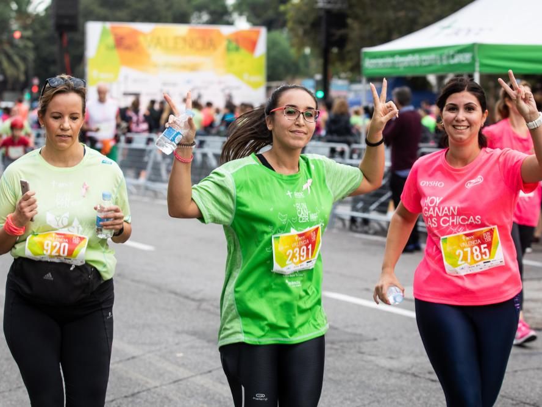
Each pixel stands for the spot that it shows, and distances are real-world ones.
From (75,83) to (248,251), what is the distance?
3.32 feet

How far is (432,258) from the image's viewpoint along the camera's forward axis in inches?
163

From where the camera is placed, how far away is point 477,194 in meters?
4.07

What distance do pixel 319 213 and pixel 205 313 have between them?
4.22 meters

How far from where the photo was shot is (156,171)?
1805cm

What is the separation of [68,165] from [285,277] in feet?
3.30

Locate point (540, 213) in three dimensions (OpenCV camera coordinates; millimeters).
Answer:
(3391, 130, 12038)

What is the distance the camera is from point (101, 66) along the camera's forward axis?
96.6 feet

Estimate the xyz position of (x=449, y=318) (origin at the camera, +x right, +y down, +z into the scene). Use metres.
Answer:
(0.74, 0.48, 3.98)

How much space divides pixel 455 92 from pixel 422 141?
37.5 feet

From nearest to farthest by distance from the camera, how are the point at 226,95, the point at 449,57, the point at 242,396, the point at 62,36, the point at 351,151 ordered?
the point at 242,396
the point at 449,57
the point at 351,151
the point at 62,36
the point at 226,95

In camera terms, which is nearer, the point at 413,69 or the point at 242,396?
the point at 242,396

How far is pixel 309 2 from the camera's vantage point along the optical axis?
1339 inches

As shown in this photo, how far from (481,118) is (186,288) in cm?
519

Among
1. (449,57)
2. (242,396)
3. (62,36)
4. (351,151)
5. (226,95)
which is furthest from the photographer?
(226,95)

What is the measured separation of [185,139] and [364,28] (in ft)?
96.1

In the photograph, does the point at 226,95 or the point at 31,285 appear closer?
the point at 31,285

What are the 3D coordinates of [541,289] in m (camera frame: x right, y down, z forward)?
(2.55, 0.81, 9.02)

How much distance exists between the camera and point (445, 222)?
13.5 feet

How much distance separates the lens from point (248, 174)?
3772mm

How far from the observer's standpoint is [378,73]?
13.3 metres

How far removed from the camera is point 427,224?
422 cm

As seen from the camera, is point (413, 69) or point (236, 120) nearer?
point (236, 120)
